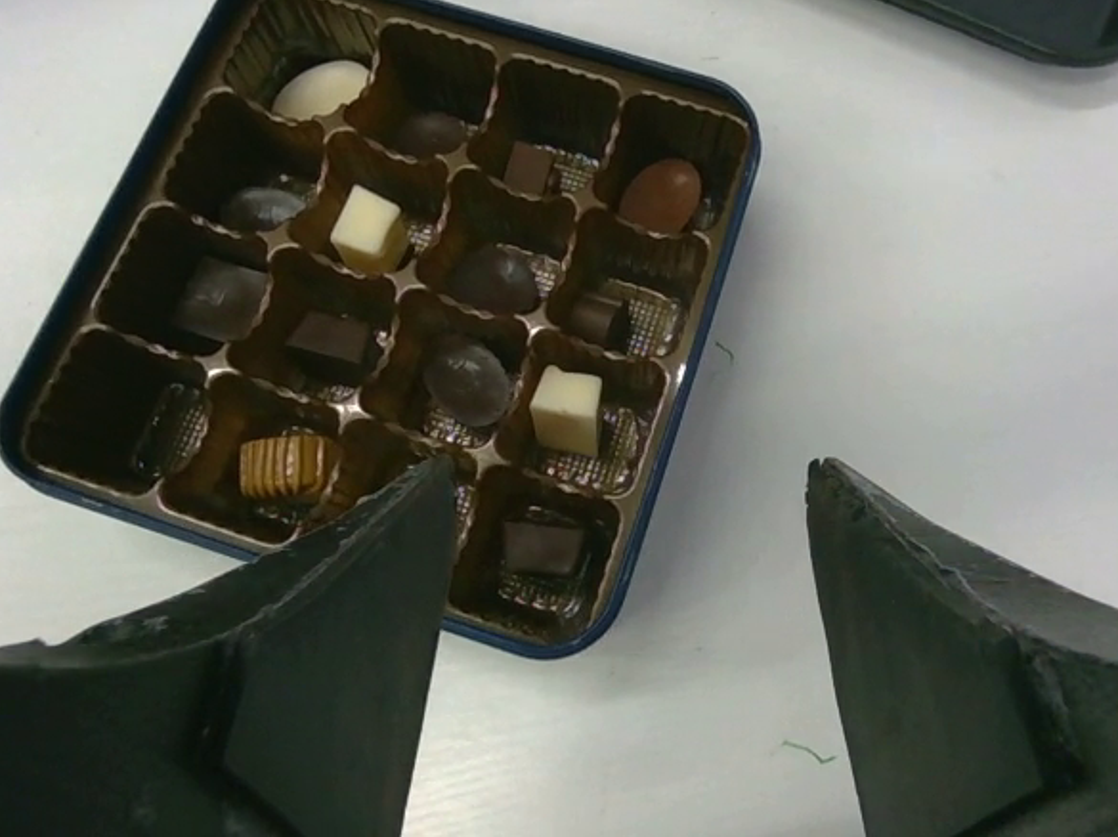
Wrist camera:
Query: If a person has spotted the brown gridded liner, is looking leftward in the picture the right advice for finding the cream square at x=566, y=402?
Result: No
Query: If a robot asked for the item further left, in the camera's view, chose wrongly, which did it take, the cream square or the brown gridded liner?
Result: The cream square
